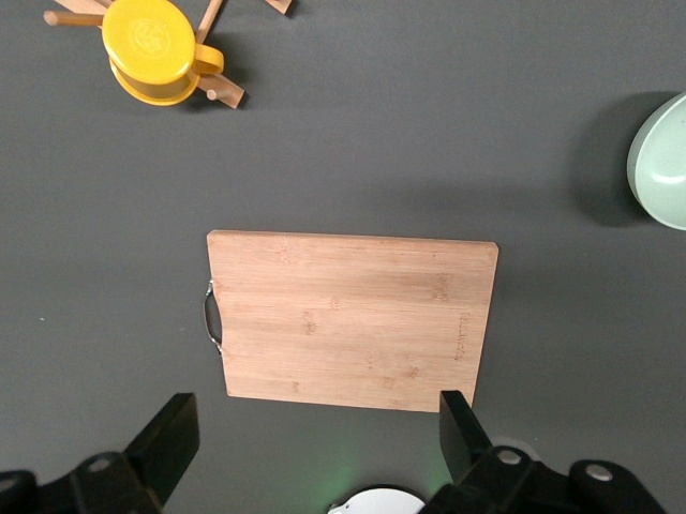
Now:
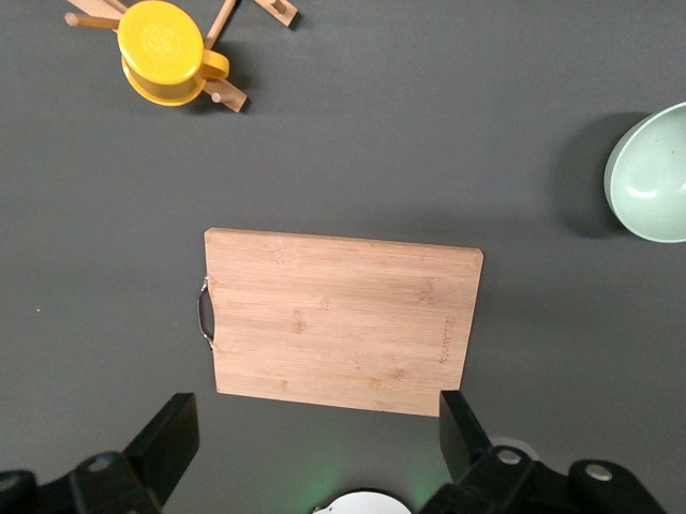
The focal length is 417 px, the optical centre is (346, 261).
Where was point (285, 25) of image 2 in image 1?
[281, 12]
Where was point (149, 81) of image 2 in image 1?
[139, 81]
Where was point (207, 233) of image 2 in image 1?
[209, 236]
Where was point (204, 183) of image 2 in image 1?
[203, 184]
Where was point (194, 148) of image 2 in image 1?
[191, 147]
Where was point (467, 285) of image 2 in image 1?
[482, 280]
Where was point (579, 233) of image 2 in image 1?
[599, 222]
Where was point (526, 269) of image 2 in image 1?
[544, 261]
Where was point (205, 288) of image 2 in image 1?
[210, 292]
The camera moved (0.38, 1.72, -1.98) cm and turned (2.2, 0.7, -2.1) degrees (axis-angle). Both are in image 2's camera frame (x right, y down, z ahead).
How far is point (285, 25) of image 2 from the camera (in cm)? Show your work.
Match in image 1: (281, 12)
Lens distortion: small
Without the rotation = (281, 12) rotated by (-2.2, -0.7, 2.1) degrees = (286, 31)
Disparity in y = 31 - 25 = 6 px, too small to triangulate
Depth by eye ≈ 41.2 cm
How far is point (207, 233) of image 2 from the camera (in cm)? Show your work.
Match in image 1: (209, 236)
Lens distortion: small
Without the rotation = (209, 236) rotated by (-2.2, -0.7, 2.1) degrees = (204, 247)
Disparity in y = 247 - 233 = 14 px
Pixels from centre = 247 - 261 = -14 px
Depth = (focal length × move down - pixels from centre × move ahead) / disparity = (417 × 1.72 - (-14) × (-1.98)) / 14 = (717.24 - 27.72) / 14 = 689.52 / 14 = 49.3 cm
